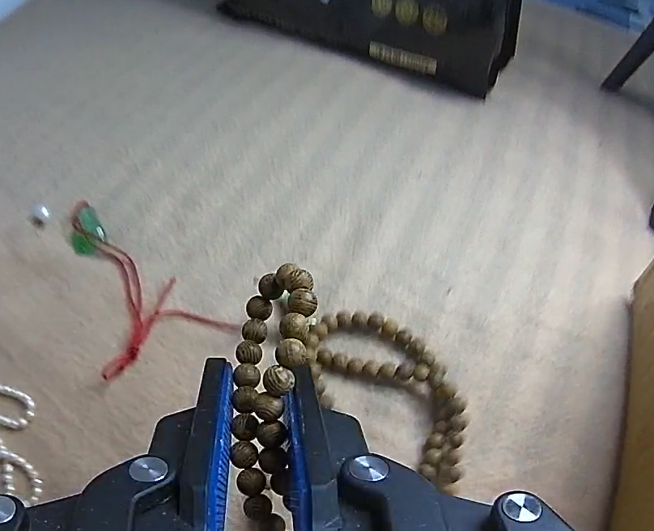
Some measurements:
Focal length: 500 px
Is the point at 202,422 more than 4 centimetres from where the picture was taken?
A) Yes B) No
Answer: A
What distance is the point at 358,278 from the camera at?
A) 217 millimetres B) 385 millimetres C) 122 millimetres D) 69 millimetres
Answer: A
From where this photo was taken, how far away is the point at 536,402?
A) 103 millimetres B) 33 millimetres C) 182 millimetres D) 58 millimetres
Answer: C
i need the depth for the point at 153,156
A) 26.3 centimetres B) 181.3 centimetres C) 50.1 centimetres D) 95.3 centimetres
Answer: A
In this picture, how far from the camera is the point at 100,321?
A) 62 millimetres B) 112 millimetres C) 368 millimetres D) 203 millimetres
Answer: D
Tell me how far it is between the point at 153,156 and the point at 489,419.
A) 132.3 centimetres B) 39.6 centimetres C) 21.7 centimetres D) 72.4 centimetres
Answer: C
